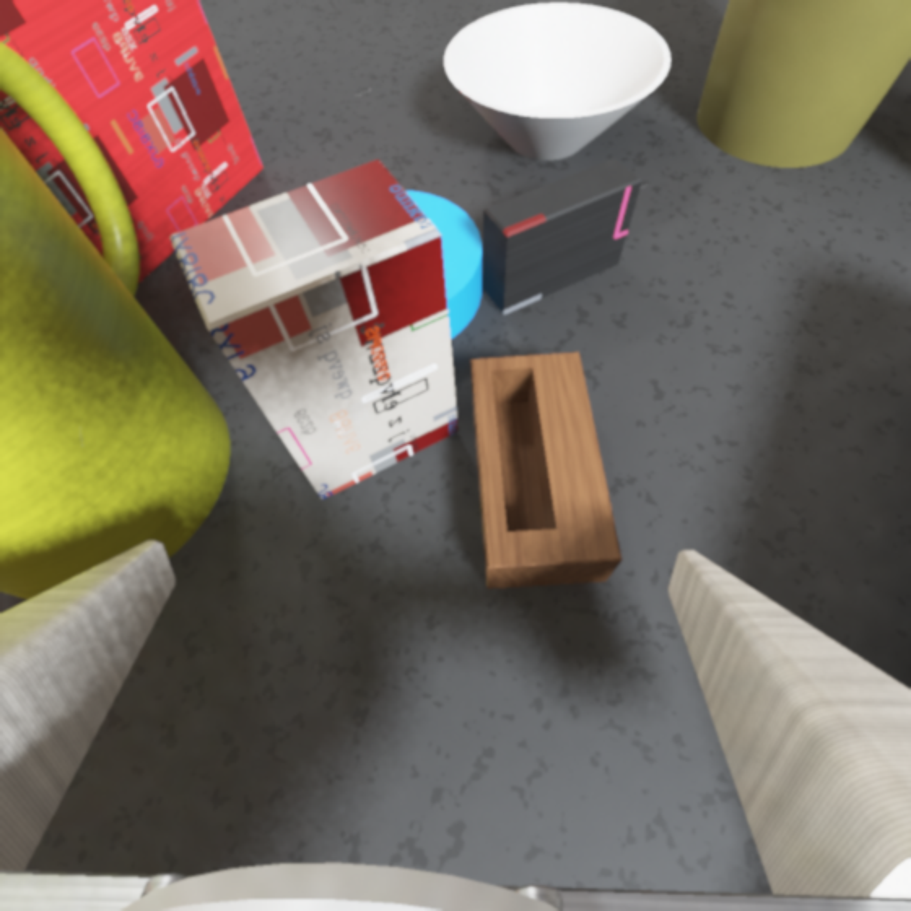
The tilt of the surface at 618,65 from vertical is 40 degrees.
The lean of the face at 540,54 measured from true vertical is 40 degrees.
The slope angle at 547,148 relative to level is 49 degrees.
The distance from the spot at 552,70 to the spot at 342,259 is 217 millimeters.
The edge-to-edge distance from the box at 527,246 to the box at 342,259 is 40 millimeters.
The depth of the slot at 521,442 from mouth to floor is 18 millimeters.
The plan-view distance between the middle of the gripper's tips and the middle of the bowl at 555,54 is 223 millimeters.
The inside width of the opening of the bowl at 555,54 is 88 millimeters.
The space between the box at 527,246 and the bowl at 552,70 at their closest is 30 millimeters.
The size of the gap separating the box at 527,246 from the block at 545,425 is 35 millimeters.
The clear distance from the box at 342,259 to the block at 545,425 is 6 millimeters.
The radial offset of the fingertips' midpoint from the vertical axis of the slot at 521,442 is 47 millimeters.
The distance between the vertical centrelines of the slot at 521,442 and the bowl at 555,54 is 180 millimeters.
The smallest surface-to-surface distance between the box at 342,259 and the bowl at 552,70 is 102 millimeters.
